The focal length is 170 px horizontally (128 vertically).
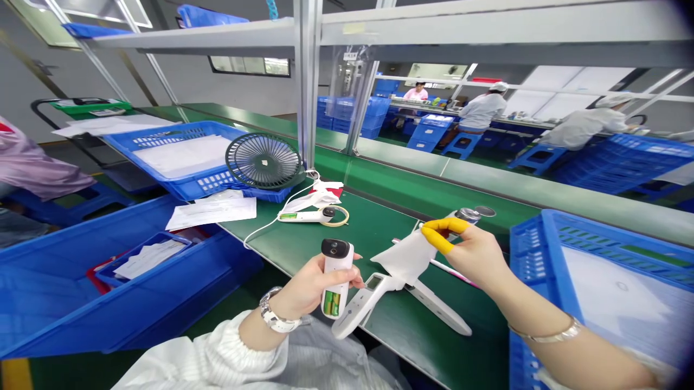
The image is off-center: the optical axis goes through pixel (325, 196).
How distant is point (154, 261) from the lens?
71.8 cm

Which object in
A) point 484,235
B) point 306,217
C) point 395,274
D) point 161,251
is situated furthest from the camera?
point 161,251

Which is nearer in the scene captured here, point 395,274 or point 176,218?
point 395,274

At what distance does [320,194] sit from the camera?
502 mm

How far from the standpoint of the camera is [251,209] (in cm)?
47.6

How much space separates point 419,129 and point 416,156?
221.4 cm

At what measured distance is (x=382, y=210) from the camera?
0.501 metres

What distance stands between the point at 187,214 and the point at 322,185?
402mm

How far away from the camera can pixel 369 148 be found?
994 millimetres

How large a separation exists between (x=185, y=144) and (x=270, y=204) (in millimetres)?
664

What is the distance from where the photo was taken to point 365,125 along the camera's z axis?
257.3cm

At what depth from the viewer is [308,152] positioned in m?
0.576

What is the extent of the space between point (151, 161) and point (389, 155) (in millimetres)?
1051

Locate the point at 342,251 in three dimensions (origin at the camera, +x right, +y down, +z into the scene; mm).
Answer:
(20, 87, 201)

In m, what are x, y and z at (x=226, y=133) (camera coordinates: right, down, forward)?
(-0.501, -0.423, 0.855)

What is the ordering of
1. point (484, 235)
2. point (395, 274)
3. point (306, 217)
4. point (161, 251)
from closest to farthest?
point (484, 235) < point (395, 274) < point (306, 217) < point (161, 251)

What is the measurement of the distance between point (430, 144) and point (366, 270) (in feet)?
10.267

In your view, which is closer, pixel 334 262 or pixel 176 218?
pixel 334 262

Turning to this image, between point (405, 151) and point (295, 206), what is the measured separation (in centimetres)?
86.0

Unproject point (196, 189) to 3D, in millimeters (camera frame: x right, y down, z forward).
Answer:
(-372, -27, 488)

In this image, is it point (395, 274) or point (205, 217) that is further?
point (205, 217)

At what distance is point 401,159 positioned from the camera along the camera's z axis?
89.2cm

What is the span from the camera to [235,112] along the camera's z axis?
136.05 inches
